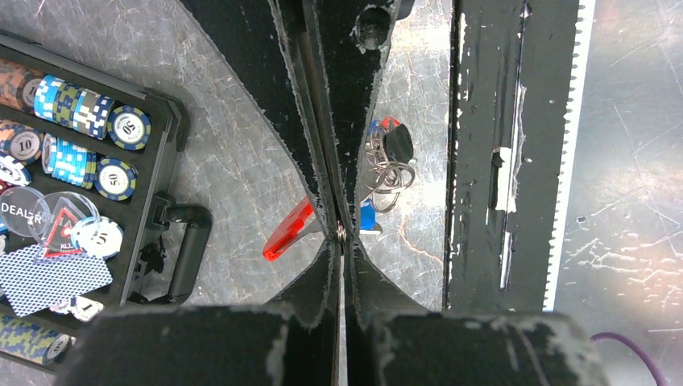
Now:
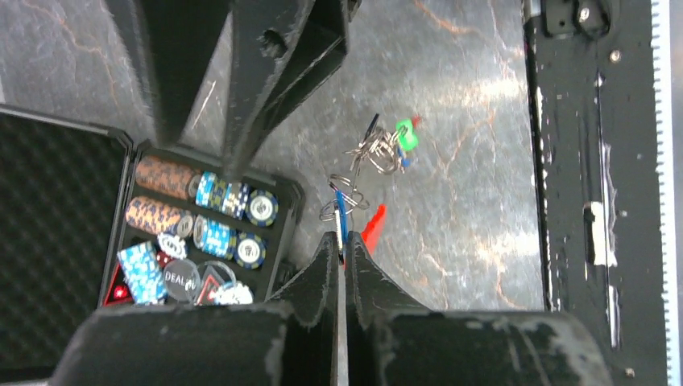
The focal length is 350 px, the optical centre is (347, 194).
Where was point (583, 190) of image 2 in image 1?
[494, 134]
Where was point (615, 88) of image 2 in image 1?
[539, 23]
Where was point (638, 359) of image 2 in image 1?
[520, 298]
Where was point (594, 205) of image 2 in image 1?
[502, 150]
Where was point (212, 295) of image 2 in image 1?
[67, 231]
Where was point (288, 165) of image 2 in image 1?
[171, 78]
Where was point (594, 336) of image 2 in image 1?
[486, 279]
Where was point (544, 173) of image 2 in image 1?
[459, 111]
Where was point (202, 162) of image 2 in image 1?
[42, 60]
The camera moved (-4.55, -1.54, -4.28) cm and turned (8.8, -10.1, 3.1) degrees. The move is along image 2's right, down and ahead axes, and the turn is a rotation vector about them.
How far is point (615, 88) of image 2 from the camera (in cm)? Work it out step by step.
Same point in image 1: (539, 23)
Lens distortion: small
Corrected for the turn = (539, 23) rotated by (-8.8, 10.1, -3.1) degrees = (603, 58)
Shift in y = 58 − 88 = -30 px
Pixels from centre = 58 − 194 = -136 px
Depth = (focal length × move down − pixels from centre × move ahead) ÷ shift = (350 × (-1.54) − (-136) × (-4.28)) ÷ (-30) = (-539 − 582.08) ÷ (-30) = -1121.08 ÷ (-30) = 37.4 cm
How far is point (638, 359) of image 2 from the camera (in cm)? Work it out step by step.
Same point in image 1: (520, 298)
Lens distortion: small
Corrected for the turn = (520, 298) rotated by (-8.8, 10.1, -3.1) degrees = (628, 363)
Shift in x = 628 − 638 = -10 px
Pixels from centre = 628 − 347 = 281 px
Depth = (focal length × move right − pixels from centre × move ahead) ÷ shift = (350 × (-4.55) − 281 × (-4.28)) ÷ (-10) = (-1592.5 − (-1202.68)) ÷ (-10) = -389.82 ÷ (-10) = 39.0 cm
